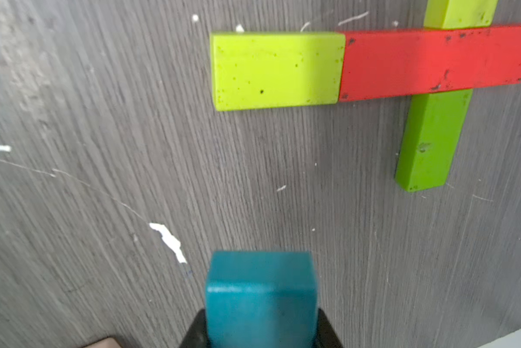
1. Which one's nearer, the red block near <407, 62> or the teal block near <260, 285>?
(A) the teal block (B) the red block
A
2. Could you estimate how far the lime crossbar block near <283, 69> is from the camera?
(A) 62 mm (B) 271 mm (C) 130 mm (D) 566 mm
C
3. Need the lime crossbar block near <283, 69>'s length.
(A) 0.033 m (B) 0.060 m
B
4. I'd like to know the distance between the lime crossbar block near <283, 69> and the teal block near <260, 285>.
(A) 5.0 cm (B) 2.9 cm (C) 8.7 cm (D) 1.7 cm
C
